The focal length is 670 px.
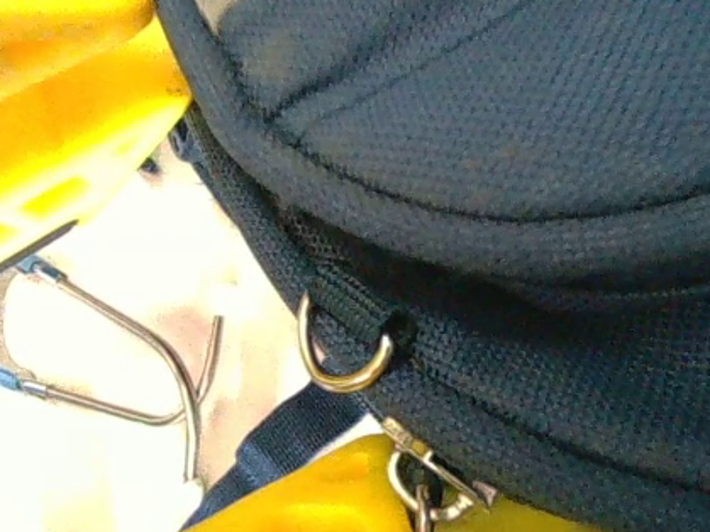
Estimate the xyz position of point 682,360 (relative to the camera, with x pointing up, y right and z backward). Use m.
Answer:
(-0.009, 0.031, -0.061)

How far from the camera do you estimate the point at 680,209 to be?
5.9 cm

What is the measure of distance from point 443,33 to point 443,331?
1.22 inches

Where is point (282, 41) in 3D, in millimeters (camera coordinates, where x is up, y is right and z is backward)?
(26, -8, -76)

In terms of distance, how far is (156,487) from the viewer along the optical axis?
0.280 metres

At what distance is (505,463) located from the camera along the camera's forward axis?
63 mm

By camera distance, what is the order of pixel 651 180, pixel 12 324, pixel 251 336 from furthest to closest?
pixel 12 324
pixel 251 336
pixel 651 180

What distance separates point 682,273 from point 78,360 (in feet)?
0.989

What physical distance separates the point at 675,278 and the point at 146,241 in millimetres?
262

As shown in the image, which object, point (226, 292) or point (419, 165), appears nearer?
point (419, 165)

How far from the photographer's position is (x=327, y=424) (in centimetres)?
21.8

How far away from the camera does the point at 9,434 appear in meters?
0.342

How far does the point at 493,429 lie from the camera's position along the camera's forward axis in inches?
2.49

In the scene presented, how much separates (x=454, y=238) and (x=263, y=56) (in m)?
0.032

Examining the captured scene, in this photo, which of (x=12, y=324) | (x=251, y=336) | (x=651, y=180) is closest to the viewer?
(x=651, y=180)

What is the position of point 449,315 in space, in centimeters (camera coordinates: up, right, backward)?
(-0.5, 1.0, -6.8)

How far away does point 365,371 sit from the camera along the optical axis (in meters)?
0.067

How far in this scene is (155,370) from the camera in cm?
28.6

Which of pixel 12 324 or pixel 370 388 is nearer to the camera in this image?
pixel 370 388

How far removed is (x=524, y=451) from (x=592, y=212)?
0.077ft

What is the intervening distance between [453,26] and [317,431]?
17.1 cm

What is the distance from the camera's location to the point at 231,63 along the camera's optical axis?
0.259ft

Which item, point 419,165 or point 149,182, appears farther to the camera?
point 149,182
